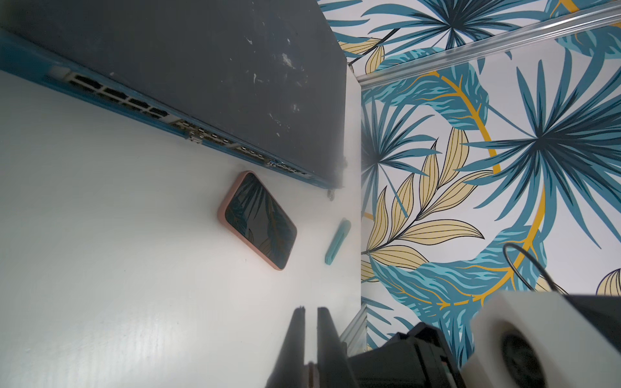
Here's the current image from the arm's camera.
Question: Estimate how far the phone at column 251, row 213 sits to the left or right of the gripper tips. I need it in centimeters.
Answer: Left: 7.6 cm.

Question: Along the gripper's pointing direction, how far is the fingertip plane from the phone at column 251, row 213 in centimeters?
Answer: About 17.8 cm.

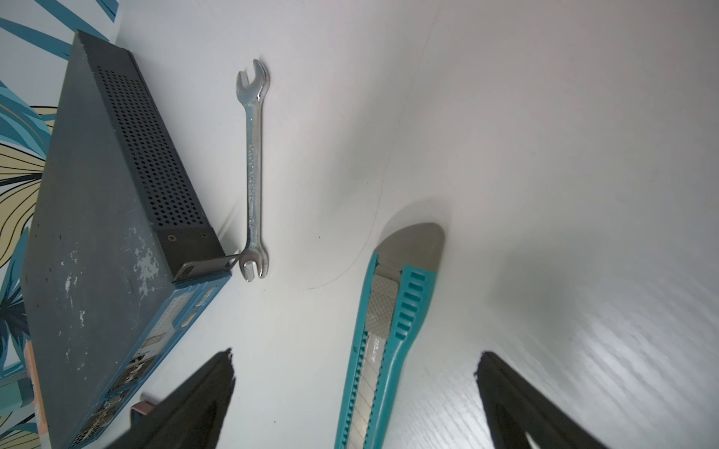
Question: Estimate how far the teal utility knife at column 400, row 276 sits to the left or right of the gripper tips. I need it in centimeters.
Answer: Right: 2.2 cm.

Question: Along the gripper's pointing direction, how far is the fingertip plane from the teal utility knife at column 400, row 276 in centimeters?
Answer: About 3.7 cm.

